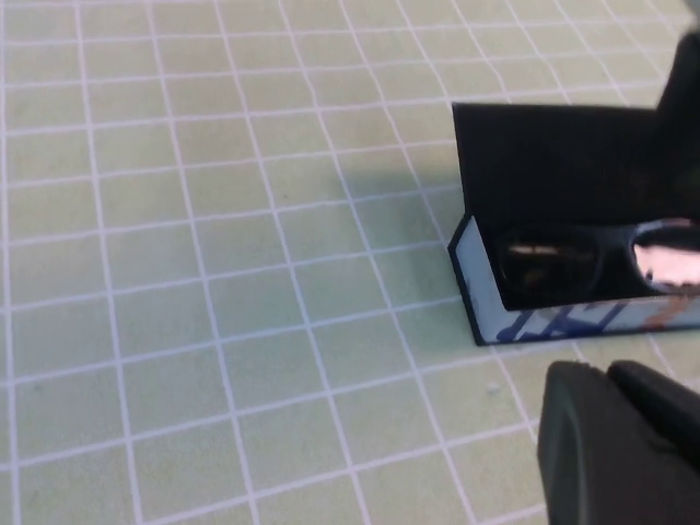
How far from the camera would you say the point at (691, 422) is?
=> The depth is 8.7cm.
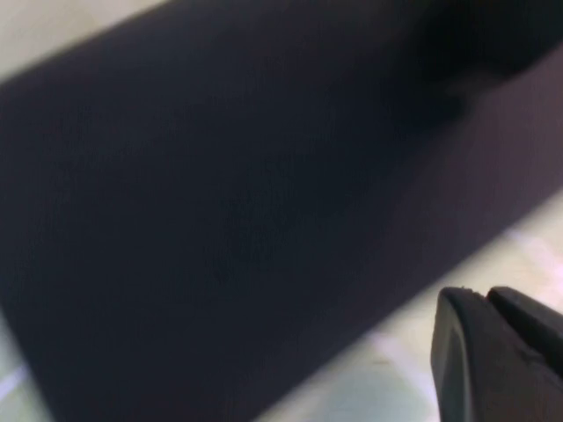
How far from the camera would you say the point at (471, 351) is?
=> The depth is 8.2cm.
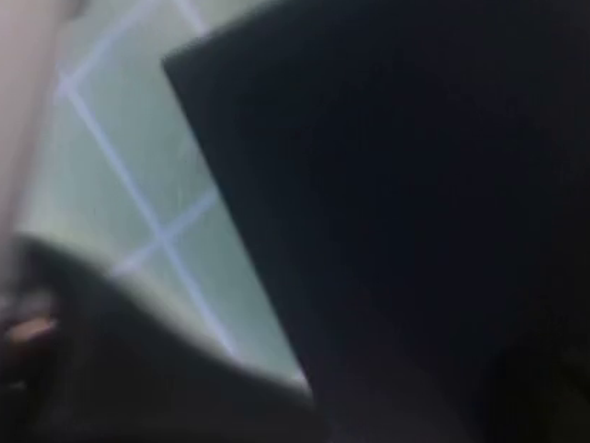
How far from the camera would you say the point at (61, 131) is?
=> The depth is 25.8cm.
